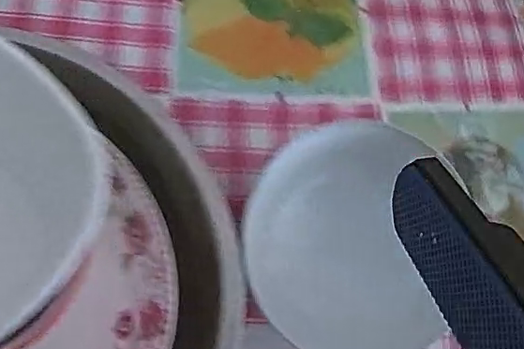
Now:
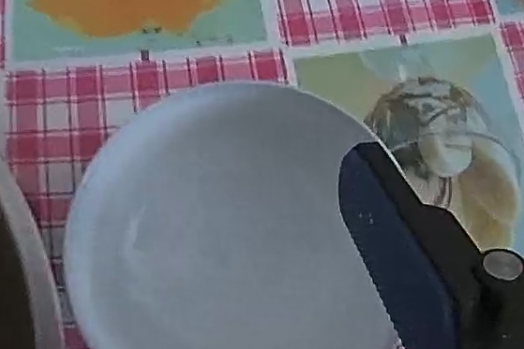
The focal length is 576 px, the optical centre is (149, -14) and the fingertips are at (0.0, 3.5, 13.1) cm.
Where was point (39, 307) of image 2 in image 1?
[229, 279]
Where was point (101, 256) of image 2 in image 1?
[262, 243]
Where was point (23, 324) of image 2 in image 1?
[208, 292]
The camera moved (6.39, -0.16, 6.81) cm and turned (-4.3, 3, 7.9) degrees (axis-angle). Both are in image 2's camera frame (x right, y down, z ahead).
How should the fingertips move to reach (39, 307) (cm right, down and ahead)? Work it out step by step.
Match in image 1: (229, 279)
Lens distortion: too large to triangulate
Depth by eye ~ 14.2 cm
Right of the camera ~ -3.1 cm
Down from the camera ~ 9.1 cm
From the fingertips = (right, down, depth) - fingertips = (-3.1, 9.1, 14.2) - (0.0, 3.5, 13.1) = (-3.1, 5.6, 1.1) cm
Between the fingers? no
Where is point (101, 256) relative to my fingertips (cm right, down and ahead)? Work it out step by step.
Match in image 1: (262, 243)
Lens distortion: too large to triangulate
Depth by eye ~ 16.5 cm
Right of the camera ~ -1.5 cm
Down from the camera ~ 8.4 cm
From the fingertips = (right, down, depth) - fingertips = (-1.5, 8.4, 16.5) - (0.0, 3.5, 13.1) = (-1.5, 4.9, 3.4) cm
Between the fingers? no
